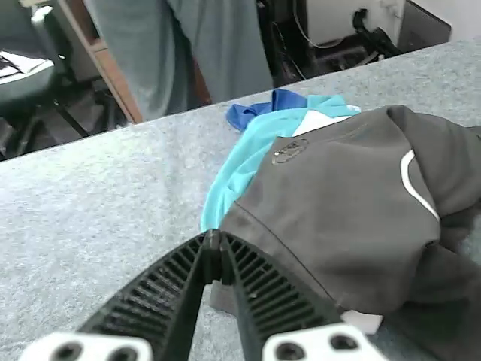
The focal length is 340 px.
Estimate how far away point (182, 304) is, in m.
0.091
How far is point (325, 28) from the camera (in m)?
1.796
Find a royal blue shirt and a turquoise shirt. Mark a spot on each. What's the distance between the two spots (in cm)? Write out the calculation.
Royal blue shirt: pixel (263, 105), depth: about 45.5 cm
Turquoise shirt: pixel (240, 161), depth: about 36.2 cm
Offset in the image plane: about 8.5 cm
Depth offset = 45.5 - 36.2 = 9.3 cm
Total distance = sqrt(offset in the image plane^2 + depth offset^2) = sqrt(8.5^2 + 9.3^2) = 12.6 cm
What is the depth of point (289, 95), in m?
0.446
